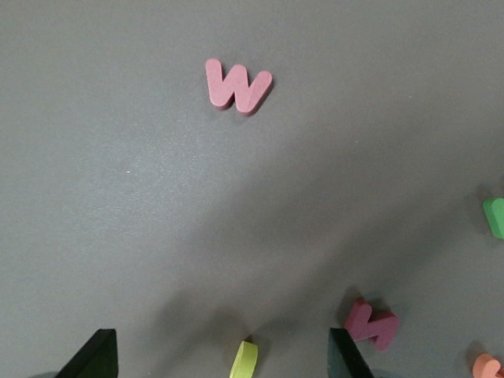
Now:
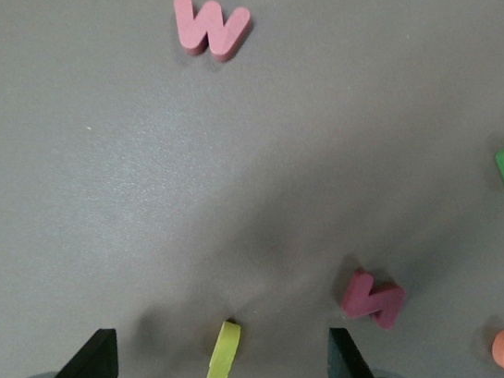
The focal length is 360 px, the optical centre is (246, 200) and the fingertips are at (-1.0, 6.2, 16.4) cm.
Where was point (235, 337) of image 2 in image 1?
[253, 356]
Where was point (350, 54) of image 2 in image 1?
[359, 111]
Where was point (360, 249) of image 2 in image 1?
[361, 282]
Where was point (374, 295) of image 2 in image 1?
[373, 322]
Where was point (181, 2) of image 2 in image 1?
[212, 65]
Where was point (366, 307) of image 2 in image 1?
[365, 332]
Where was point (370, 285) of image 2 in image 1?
[369, 313]
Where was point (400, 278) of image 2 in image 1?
[395, 307]
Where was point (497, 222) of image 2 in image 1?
[482, 260]
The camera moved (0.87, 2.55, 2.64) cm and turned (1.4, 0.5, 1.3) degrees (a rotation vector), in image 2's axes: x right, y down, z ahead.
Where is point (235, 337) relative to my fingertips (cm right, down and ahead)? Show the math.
Match in image 1: (253, 356)
Lens distortion: small
Without the rotation = (253, 356) rotated by (-1.4, -0.5, -1.3) degrees = (254, 366)
Parallax in y = 366 − 337 = 29 px
Pixels from centre = 366 − 200 = 166 px
Depth = (focal length × move down − pixels from centre × move ahead) ÷ parallax = (360 × 2.55 − 166 × 2.64) ÷ 29 = (918 − 438.24) ÷ 29 = 479.76 ÷ 29 = 16.5 cm
Right of the camera = (x − centre x) × depth ÷ focal length = (235 − 246) × 16.5 ÷ 360 = -0.5 cm
Down from the camera = (y − centre y) × depth ÷ focal length = (337 − 200) × 16.5 ÷ 360 = 6.3 cm
Offset = (right, down, depth) − fingertips = (-0.5, 6.3, 16.5) − (-1.0, 6.2, 16.4) = (0.5, 0.1, 0.1) cm
Between the fingers? yes
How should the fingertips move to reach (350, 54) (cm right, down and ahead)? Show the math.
Match in image 1: (359, 111)
Lens distortion: small
Without the rotation = (359, 111) rotated by (-1.4, -0.5, -1.3) degrees = (353, 118)
Parallax in y = 118 − 54 = 64 px
Pixels from centre = 118 − 200 = -82 px
Depth = (focal length × move down − pixels from centre × move ahead) ÷ parallax = (360 × 2.55 − (-82) × 2.64) ÷ 64 = (918 − (-216.48)) ÷ 64 = 1134.48 ÷ 64 = 17.7 cm
Right of the camera = (x − centre x) × depth ÷ focal length = (350 − 246) × 17.7 ÷ 360 = 5.1 cm
Down from the camera = (y − centre y) × depth ÷ focal length = (54 − 200) × 17.7 ÷ 360 = -7.2 cm
Offset = (right, down, depth) − fingertips = (5.1, -7.2, 17.7) − (-1.0, 6.2, 16.4) = (6.1, -13.4, 1.3) cm
Between the fingers? no
